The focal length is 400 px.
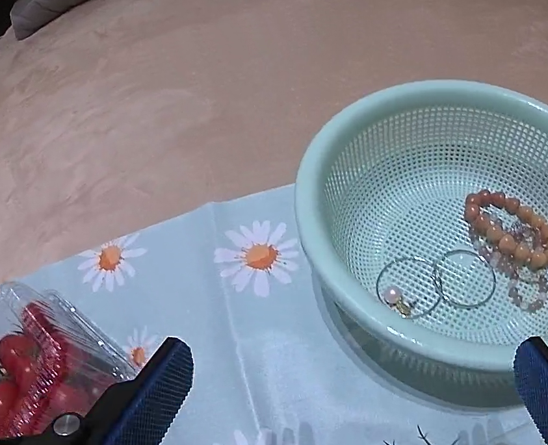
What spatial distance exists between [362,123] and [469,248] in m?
0.114

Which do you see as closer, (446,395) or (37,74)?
(446,395)

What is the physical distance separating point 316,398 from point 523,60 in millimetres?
432

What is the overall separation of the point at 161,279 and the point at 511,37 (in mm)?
496

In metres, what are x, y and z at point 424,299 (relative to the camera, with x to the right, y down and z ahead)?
(0.095, 0.050, 0.239)

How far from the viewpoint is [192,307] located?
267 mm

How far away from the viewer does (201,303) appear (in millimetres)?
267

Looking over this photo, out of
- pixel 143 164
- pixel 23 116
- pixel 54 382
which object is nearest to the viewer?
pixel 54 382

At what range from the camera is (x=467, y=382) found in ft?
0.663

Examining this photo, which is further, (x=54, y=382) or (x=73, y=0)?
(x=73, y=0)

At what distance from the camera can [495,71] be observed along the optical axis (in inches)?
14.63

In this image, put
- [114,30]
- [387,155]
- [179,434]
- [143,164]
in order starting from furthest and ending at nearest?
[114,30]
[143,164]
[387,155]
[179,434]

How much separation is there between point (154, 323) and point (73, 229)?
14.6 cm

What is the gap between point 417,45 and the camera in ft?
1.397

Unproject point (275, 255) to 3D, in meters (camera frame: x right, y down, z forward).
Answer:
(0.001, 0.023, 0.278)

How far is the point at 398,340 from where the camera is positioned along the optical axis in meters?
0.155

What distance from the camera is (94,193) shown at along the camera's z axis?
36.9 centimetres

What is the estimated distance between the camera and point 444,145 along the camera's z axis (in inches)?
11.07

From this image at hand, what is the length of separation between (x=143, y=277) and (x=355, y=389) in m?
0.173

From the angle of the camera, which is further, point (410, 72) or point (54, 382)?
point (410, 72)

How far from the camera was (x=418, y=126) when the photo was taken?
0.889 ft

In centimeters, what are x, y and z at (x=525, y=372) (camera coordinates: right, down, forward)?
(6.8, 4.2, 8.9)

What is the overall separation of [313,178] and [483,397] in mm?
163
